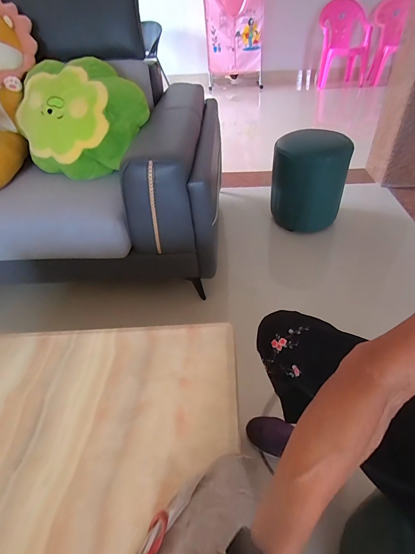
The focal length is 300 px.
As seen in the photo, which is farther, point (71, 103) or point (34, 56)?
point (34, 56)

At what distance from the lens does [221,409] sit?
1.456ft

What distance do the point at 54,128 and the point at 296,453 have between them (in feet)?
4.119

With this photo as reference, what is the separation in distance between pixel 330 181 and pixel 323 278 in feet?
2.586

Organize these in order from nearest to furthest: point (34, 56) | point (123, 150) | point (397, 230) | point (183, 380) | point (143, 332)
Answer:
point (183, 380), point (143, 332), point (123, 150), point (34, 56), point (397, 230)

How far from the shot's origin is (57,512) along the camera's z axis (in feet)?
1.237

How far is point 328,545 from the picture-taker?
1.707 ft

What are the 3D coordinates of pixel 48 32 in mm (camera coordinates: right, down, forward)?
(-645, -1001, 1287)

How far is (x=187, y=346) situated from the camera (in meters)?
0.523

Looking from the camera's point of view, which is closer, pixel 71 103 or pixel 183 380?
pixel 183 380

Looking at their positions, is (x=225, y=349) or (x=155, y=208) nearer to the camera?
(x=225, y=349)

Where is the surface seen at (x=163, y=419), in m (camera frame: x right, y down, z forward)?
(-0.062, 0.207, 0.444)

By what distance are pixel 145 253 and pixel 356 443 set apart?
3.077 feet

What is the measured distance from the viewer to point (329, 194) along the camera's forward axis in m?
1.553

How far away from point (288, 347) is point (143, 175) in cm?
62.6

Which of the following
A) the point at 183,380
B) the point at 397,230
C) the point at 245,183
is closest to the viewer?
the point at 183,380

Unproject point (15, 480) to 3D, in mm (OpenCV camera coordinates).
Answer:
(-242, 258, 407)

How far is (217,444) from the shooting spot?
0.411m

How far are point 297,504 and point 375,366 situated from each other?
127mm

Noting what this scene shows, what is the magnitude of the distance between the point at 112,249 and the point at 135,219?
131 millimetres

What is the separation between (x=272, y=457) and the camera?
2.489 feet

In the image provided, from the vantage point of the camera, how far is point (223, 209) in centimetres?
190.7

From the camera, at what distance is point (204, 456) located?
0.400m
